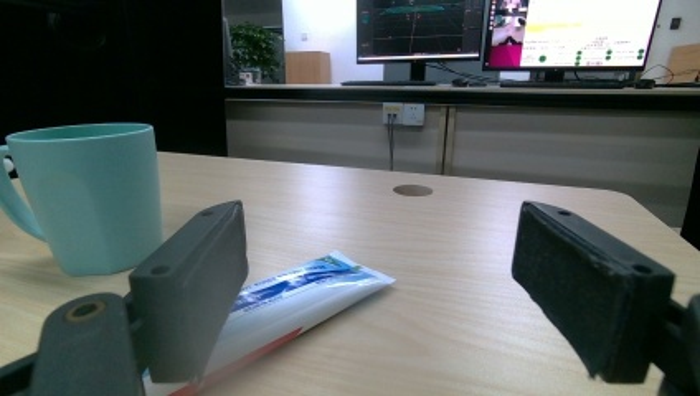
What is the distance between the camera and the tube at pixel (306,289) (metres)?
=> ~0.202 metres
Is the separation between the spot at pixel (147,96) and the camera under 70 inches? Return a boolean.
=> true
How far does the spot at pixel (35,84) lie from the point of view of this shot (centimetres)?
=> ~101.2 centimetres
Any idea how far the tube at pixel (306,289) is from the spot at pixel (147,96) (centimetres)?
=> ~122.5 centimetres
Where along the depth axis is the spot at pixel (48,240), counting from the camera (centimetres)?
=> ~25.0 centimetres
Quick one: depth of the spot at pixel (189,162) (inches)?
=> ~23.6 inches
